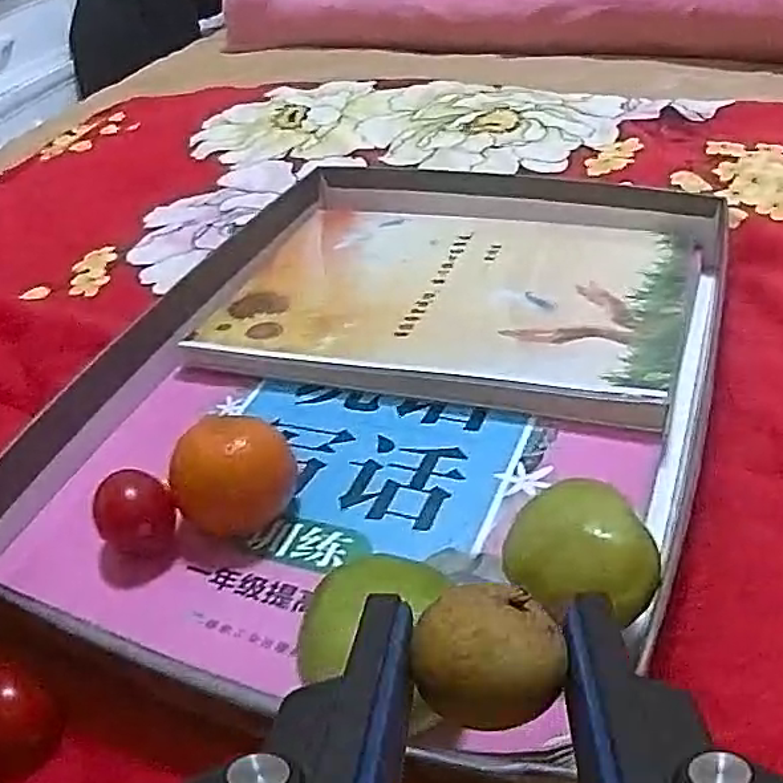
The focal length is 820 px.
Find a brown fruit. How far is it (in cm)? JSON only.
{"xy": [490, 654], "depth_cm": 10.4}
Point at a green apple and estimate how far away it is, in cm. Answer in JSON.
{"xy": [579, 535], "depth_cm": 20.2}
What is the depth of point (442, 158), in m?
0.481
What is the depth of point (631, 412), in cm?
28.6
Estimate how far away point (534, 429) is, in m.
0.291
